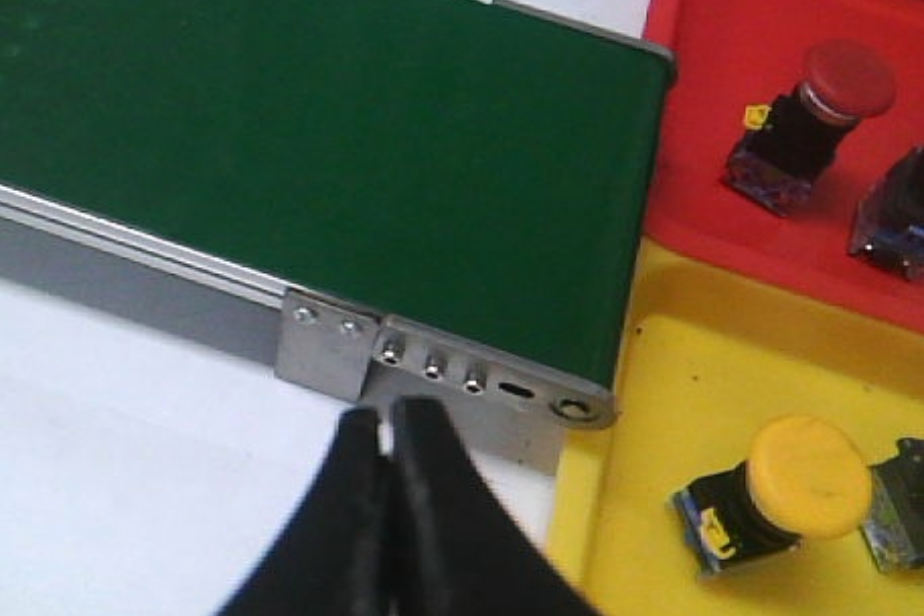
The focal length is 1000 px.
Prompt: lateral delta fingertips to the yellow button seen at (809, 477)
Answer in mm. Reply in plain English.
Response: Estimate: 125 millimeters right.

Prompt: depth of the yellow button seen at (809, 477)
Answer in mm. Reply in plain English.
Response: 304 millimeters, roughly.

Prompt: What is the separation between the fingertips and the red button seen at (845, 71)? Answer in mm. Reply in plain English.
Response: Distance is 342 millimeters.

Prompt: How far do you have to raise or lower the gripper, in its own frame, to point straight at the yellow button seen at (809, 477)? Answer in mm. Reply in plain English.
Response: It's 111 millimeters down in the gripper's frame.

